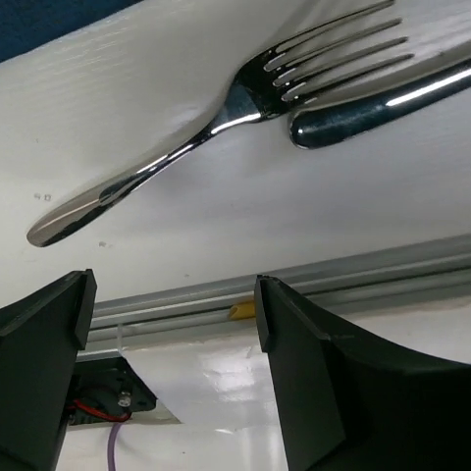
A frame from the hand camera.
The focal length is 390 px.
**Question:** Looking at this photo, which side of the fork at (169,158) holds the knife at (384,103), right or left?
(A) right
(B) left
**Answer:** (A) right

**Question:** Which of the fork at (169,158) or the knife at (384,103) does not have the other one to its right, from the camera's view?
(A) the knife
(B) the fork
**Answer:** (A) the knife

